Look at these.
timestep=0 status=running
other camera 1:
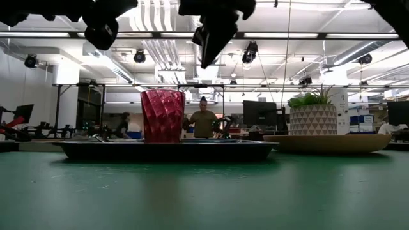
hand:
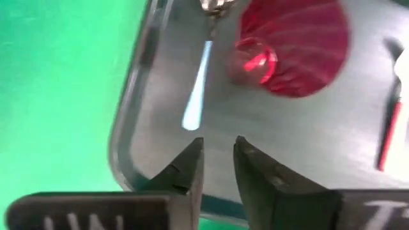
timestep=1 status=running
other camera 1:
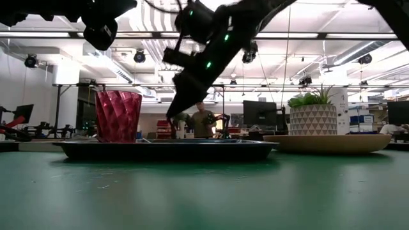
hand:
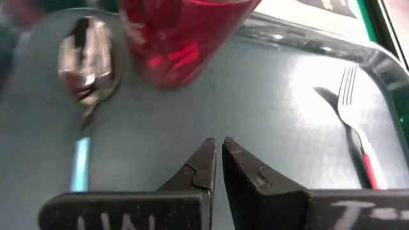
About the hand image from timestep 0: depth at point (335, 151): 27.3 centimetres
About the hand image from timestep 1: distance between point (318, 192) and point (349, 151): 22.1 centimetres
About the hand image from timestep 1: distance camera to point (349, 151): 21.4 centimetres
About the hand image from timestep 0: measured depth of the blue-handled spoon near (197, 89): 25.6 centimetres
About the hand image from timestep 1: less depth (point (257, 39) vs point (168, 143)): point (168, 143)
